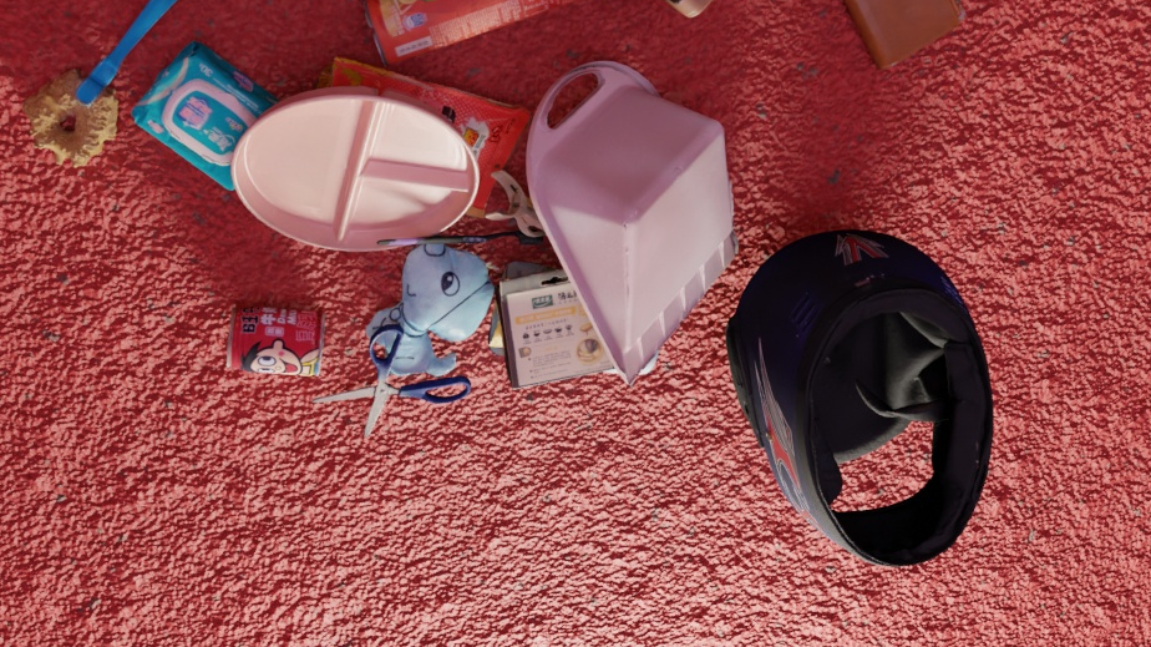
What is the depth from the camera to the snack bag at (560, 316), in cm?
122.7
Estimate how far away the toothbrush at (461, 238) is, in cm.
115.3
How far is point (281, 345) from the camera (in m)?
1.129
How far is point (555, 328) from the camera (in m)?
1.143
